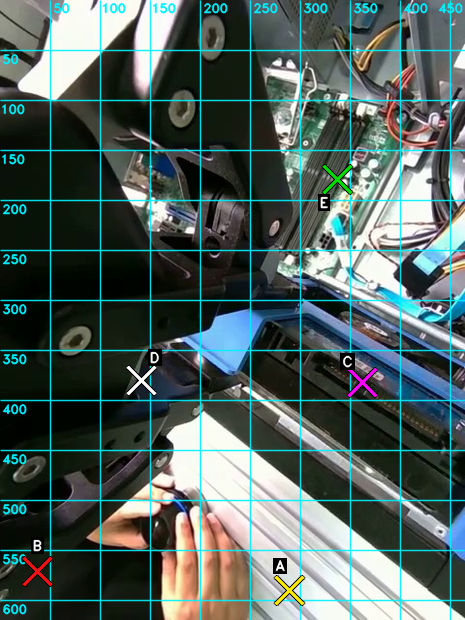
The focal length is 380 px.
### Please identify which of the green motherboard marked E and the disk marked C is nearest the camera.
The disk

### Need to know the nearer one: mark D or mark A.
Mark D

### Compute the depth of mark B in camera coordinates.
8.6 cm

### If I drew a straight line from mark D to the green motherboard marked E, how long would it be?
29.7 cm

